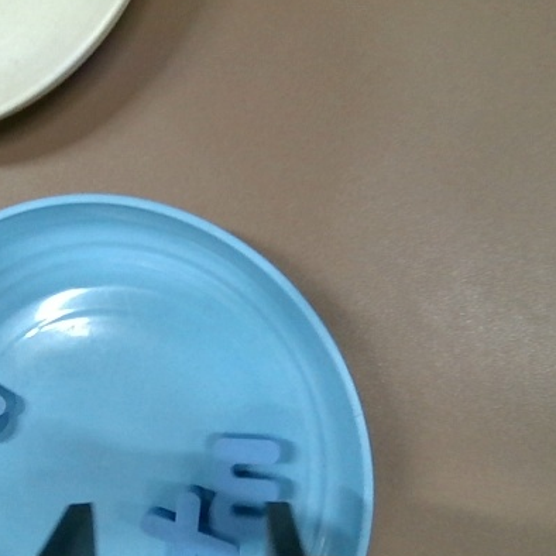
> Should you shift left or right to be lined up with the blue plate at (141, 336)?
left
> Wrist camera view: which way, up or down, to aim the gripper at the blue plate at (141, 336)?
up
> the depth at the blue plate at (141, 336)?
0.210m
